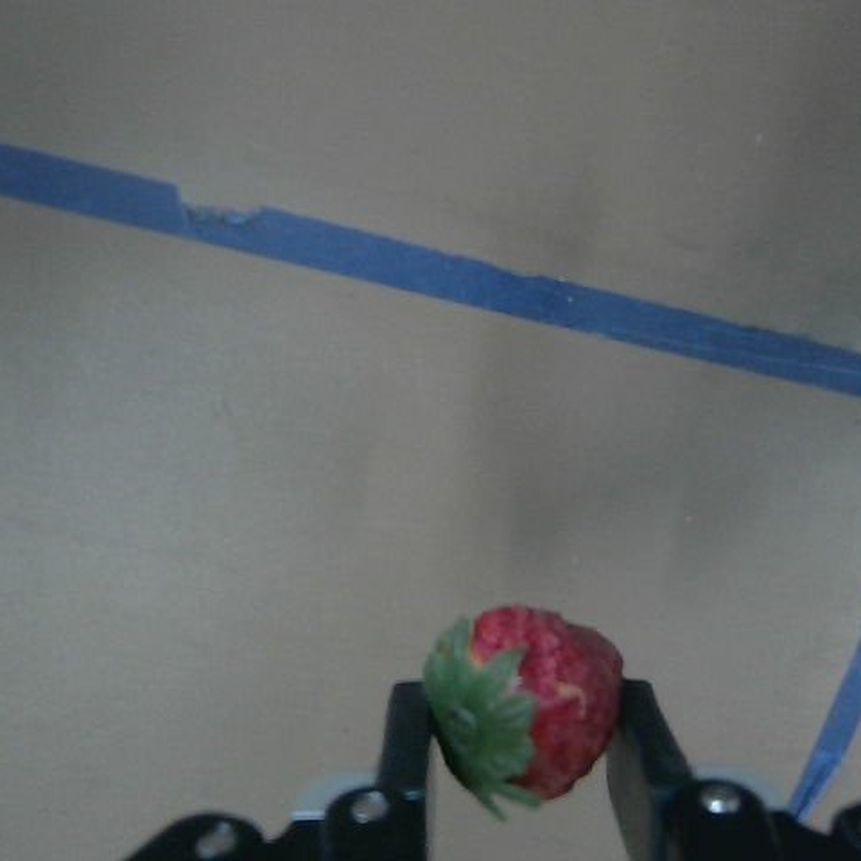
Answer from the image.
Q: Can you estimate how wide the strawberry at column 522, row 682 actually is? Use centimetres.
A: I'd estimate 3.3 cm.
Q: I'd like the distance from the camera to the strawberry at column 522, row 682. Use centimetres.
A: Somewhere near 12.8 cm.
